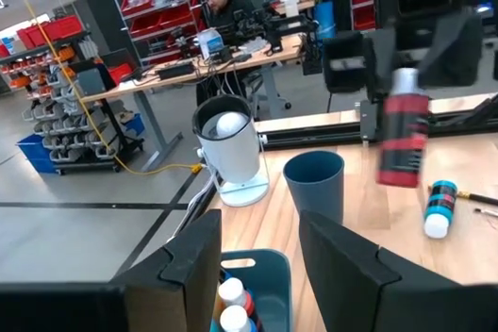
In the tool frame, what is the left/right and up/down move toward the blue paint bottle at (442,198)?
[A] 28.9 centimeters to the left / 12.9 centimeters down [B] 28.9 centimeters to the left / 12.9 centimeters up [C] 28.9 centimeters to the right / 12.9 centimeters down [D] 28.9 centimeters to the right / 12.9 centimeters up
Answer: [C]
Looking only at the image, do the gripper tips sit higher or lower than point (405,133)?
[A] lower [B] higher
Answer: [A]
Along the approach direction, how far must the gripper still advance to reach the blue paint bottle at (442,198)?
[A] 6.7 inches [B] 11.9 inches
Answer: [B]
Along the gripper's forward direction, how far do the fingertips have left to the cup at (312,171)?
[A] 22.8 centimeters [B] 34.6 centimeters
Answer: [B]
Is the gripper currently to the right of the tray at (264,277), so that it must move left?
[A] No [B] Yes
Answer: [A]
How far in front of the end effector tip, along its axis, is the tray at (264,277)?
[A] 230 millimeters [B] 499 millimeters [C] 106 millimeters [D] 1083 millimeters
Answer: [A]
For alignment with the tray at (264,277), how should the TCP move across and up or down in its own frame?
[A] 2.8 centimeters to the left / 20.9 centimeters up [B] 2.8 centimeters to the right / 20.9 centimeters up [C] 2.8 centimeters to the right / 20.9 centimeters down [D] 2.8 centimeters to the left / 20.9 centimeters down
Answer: [C]
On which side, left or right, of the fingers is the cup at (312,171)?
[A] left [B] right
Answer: [B]
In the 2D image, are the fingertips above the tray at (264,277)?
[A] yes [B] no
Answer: [A]
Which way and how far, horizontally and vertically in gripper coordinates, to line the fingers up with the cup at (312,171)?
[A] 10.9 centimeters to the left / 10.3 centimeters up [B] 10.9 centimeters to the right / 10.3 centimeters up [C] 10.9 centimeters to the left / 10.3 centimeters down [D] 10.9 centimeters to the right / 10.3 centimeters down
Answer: [D]
